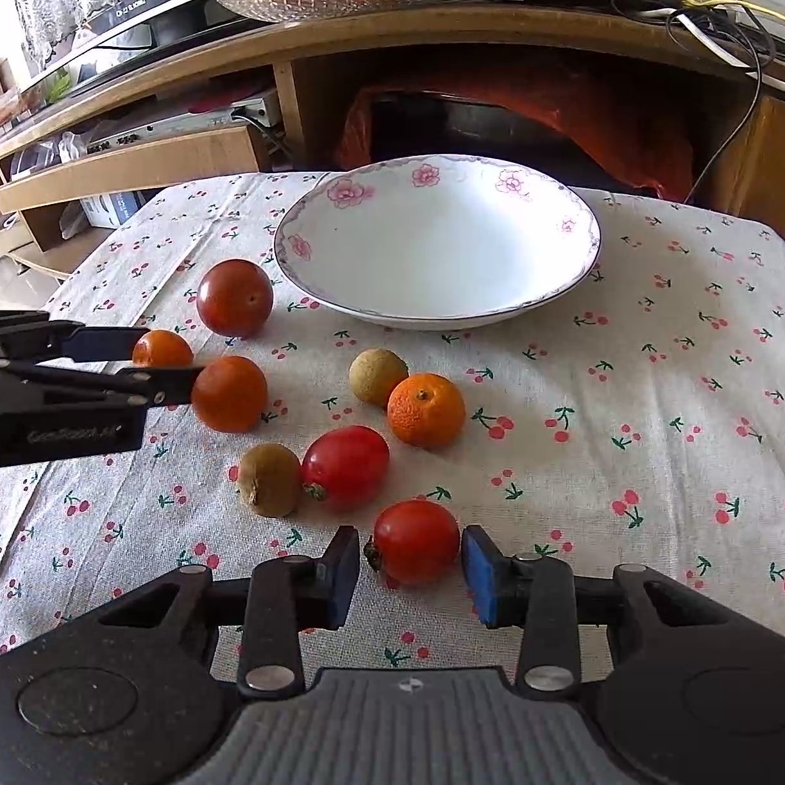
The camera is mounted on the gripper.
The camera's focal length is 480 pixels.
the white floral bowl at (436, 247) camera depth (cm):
27.4
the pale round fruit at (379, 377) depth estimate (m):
0.201
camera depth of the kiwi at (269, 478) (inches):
6.7
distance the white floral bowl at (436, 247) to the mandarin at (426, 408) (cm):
13.7
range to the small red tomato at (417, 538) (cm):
14.8
